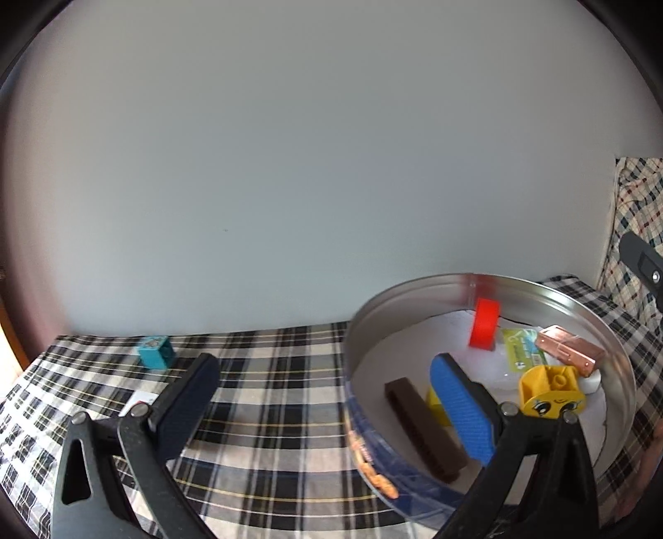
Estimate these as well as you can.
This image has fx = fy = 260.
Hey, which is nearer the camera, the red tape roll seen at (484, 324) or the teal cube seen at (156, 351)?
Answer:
The red tape roll is nearer the lens.
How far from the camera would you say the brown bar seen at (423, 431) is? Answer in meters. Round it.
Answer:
Maybe 0.14 meters.
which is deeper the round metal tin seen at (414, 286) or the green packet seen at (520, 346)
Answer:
The round metal tin, I'd say.
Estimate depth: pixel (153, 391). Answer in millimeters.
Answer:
About 220 millimeters from the camera.
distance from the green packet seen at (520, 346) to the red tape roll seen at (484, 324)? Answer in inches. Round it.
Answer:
Just about 2 inches.
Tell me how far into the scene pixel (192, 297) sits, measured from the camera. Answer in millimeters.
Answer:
Roughly 324 millimeters.
